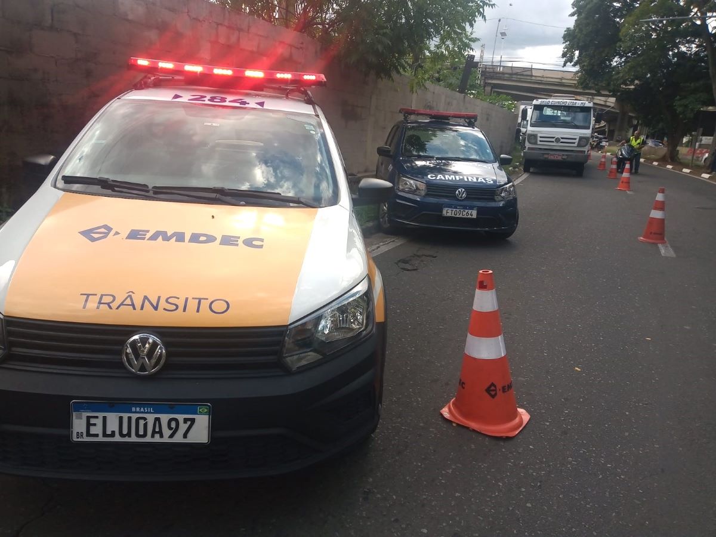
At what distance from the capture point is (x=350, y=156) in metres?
14.5

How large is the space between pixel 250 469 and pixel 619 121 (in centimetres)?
7858

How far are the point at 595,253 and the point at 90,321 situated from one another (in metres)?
7.58

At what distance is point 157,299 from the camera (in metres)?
2.42

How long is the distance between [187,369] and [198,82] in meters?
2.74

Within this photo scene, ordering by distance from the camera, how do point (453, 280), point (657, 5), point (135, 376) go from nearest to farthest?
point (135, 376) → point (453, 280) → point (657, 5)

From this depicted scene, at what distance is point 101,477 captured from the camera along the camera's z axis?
7.71 feet

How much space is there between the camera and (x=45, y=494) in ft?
8.95

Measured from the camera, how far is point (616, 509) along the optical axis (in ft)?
9.37

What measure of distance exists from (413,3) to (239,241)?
994 cm

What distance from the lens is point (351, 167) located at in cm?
1477

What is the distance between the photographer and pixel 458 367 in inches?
174

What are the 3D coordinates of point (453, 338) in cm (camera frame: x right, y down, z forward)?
(72, 53, 498)

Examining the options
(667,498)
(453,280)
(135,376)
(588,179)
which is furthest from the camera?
(588,179)

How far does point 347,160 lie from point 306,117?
10.2 m

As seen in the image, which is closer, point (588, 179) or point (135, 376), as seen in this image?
point (135, 376)

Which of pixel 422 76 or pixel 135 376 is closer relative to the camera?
pixel 135 376

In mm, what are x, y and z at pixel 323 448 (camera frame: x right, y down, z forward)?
(-133, 696, 2566)

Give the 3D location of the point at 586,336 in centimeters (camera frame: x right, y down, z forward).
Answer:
(178, 53, 518)

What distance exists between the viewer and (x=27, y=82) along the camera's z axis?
675cm

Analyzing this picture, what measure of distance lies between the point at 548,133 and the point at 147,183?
70.7 ft

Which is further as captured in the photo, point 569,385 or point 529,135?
point 529,135

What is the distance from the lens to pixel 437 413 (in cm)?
371
